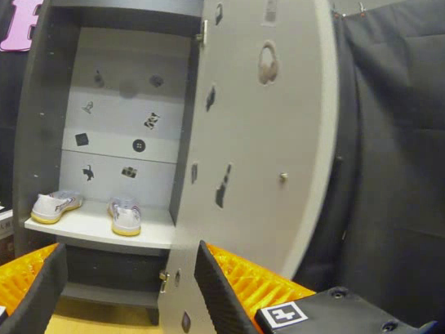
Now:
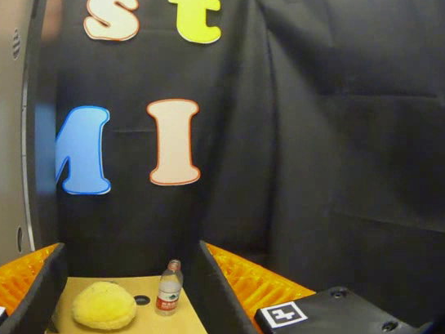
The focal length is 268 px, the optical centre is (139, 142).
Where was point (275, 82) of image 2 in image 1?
[360, 113]
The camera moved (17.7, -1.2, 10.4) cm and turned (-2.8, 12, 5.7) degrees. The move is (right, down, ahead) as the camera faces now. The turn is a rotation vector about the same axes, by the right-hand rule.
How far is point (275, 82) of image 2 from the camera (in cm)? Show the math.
Same point in image 1: (360, 113)
Lens distortion: too large to triangulate
Depth ≈ 71.2 cm
